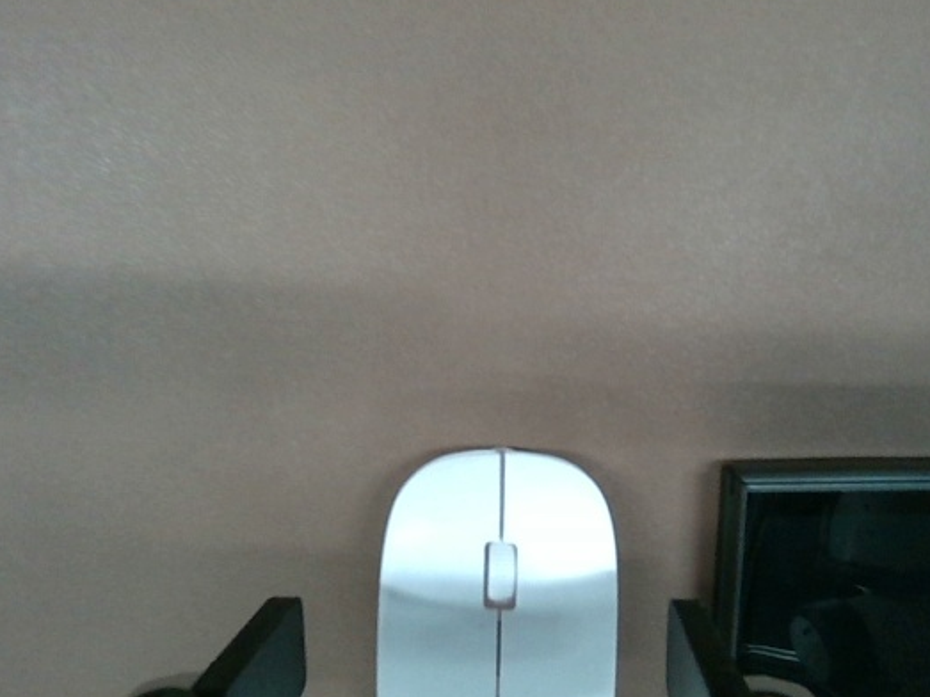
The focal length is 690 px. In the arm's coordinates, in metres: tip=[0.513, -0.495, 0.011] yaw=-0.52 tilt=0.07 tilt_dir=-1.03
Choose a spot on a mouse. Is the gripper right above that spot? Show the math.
Mouse: at (497, 619)
Where the gripper would land: (485, 646)
Error right in the image ≈ 0.003 m
Error up in the image ≈ 0.010 m
Image right, in the arm's axes = (cos(yaw), sin(yaw)) = (cos(-0.52), sin(-0.52)) = (0.868, -0.497)
Image up, in the arm's axes = (-sin(yaw), cos(yaw)) = (0.497, 0.868)
Move = error right · image right + error up · image up = 0.003 · (0.868, -0.497) + 0.010 · (0.497, 0.868) = (0.008, 0.007) m
Target = tip + move = (0.513, -0.495) + (0.008, 0.007) = (0.521, -0.488) m
Length of the move = √(0.008² + 0.007²) = 0.011 m
Lined up (within 0.02 m)? 0.011 < 0.02, so yes
